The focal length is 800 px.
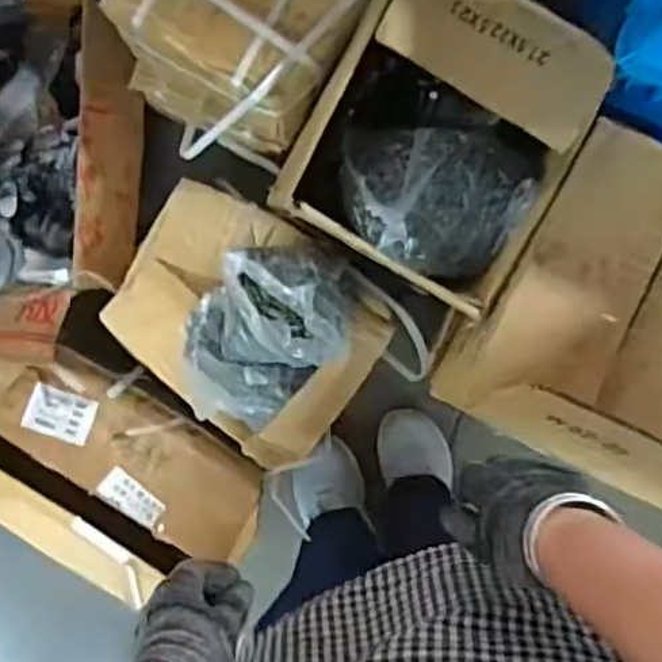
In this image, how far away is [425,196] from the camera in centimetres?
82.1

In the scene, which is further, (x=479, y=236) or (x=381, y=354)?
(x=381, y=354)

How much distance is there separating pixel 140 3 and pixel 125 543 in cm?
61.0

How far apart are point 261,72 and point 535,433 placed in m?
0.45

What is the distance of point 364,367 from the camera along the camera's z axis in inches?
38.78

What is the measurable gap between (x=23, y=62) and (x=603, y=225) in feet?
2.59

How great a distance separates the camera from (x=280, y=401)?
3.145 ft

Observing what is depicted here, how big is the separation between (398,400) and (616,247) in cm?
42.8

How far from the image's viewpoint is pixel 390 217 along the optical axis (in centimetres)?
78.9

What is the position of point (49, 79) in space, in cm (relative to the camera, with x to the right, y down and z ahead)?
(-38.5, -34.5, 105.5)

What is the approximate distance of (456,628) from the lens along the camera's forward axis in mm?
563

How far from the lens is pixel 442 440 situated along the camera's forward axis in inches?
44.48

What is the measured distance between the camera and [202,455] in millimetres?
994

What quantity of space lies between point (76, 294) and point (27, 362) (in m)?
0.10

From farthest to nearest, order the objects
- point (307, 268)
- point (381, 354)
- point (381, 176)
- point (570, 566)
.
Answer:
point (381, 354), point (307, 268), point (381, 176), point (570, 566)

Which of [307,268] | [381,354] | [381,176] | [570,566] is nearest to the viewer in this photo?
[570,566]

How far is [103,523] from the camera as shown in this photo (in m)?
0.94

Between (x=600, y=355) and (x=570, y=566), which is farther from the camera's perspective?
(x=600, y=355)

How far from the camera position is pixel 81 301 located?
1.00 meters

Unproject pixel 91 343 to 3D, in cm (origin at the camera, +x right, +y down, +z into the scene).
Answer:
(-31.3, 1.5, 101.7)

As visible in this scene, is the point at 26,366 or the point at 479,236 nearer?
the point at 479,236

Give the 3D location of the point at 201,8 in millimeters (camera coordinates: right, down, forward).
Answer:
(-135, -333, 810)

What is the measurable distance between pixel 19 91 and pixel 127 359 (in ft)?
1.35
